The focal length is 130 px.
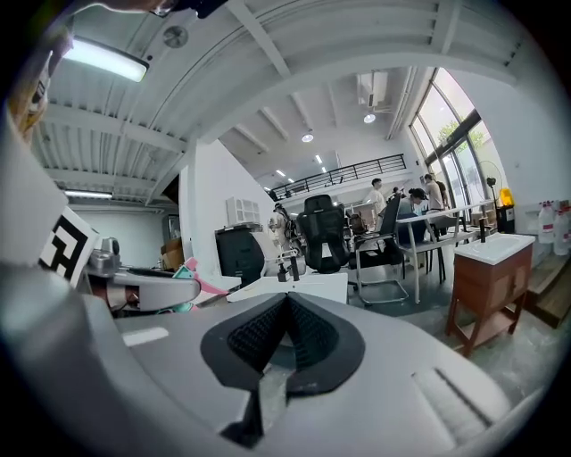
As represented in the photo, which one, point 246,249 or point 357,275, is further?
point 246,249

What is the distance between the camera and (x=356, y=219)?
4701mm

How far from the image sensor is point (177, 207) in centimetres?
306.6

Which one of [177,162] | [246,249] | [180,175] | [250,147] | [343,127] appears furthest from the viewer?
[250,147]

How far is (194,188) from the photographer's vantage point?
1.473 meters

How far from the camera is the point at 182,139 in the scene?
1666mm

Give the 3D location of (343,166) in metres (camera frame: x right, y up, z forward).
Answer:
(2.556, 2.765, 5.574)

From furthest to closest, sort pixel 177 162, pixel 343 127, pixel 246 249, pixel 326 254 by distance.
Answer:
pixel 343 127
pixel 177 162
pixel 246 249
pixel 326 254

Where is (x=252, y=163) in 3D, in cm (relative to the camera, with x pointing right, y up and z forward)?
(-195.7, 365.0, 721.3)

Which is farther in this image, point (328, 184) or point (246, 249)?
point (328, 184)

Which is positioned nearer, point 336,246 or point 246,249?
point 336,246

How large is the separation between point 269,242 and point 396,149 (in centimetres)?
659.3

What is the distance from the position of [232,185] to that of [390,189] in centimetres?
601.6

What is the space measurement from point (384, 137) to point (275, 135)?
5173 mm

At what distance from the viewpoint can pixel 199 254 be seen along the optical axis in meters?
1.445

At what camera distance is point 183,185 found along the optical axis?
209.5 cm

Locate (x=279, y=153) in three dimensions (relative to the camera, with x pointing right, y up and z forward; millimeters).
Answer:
(-381, 3903, 6563)

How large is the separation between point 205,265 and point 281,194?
6.543 meters

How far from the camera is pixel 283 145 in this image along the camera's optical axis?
635.5 centimetres

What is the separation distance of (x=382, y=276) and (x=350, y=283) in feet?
1.954

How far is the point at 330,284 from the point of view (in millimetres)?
754

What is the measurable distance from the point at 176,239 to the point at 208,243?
3.514ft

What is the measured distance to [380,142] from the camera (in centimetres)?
460.8
